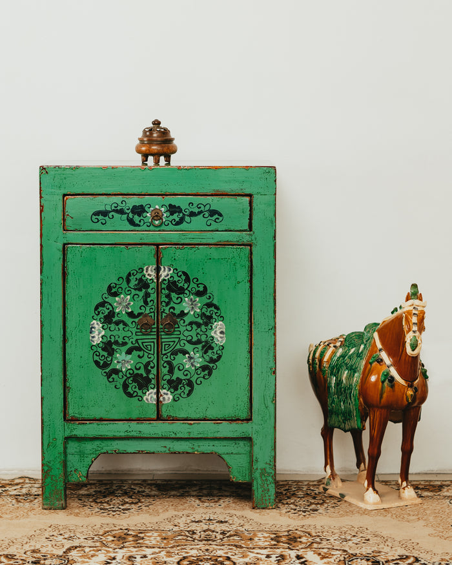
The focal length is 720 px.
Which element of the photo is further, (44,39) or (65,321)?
(44,39)

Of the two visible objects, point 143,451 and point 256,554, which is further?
point 143,451

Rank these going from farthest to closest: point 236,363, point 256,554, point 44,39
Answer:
point 44,39
point 236,363
point 256,554

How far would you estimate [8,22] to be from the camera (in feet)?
10.6

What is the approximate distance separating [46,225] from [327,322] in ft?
4.40

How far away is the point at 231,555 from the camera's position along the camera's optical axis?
232cm

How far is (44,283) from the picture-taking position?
2.71 m

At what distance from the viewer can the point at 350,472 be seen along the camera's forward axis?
10.8ft

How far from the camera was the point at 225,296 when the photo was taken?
108 inches

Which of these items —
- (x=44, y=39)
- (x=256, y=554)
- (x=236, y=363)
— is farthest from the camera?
(x=44, y=39)

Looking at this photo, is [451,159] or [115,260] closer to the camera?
[115,260]

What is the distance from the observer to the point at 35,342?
3277 millimetres

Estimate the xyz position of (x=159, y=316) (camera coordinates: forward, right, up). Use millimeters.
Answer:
(2727, -251, -130)

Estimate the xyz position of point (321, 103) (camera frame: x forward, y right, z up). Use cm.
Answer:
(325, 43, 81)

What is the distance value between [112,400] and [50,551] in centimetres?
60

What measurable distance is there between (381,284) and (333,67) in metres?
1.00

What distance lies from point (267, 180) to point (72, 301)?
87 centimetres

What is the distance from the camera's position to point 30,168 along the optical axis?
3.25 meters

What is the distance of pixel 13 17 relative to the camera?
3232mm

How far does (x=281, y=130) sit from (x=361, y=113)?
0.37 m

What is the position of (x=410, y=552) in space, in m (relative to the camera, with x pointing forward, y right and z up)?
(2.35, 0.60, -0.88)

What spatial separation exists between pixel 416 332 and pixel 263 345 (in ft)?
1.87

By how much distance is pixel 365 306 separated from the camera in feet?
10.8
